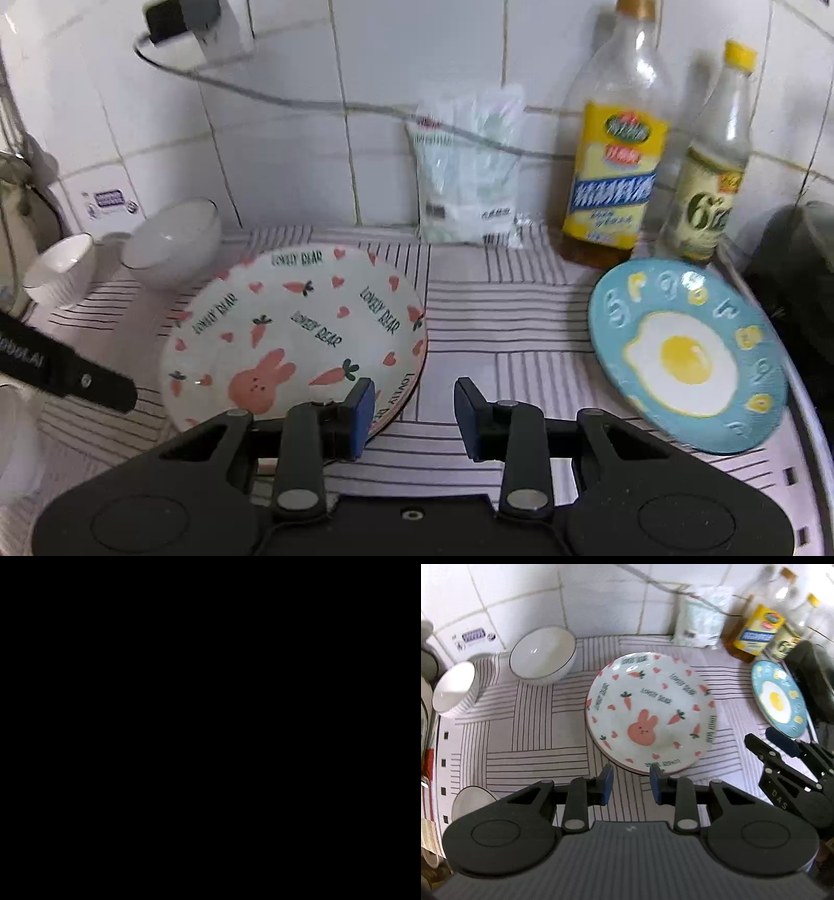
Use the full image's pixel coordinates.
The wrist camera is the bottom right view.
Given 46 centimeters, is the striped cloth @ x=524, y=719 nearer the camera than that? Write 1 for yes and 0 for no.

1

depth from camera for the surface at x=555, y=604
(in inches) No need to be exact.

Roughly 11 inches.

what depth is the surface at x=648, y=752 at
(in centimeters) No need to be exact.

It's about 27 centimeters away.

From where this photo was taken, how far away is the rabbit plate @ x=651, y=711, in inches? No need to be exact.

Its depth is about 12 inches.

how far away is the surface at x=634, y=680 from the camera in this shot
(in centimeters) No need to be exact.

I'd say 31 centimeters.

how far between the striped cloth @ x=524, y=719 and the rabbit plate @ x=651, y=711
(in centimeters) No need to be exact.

They're about 21 centimeters apart.

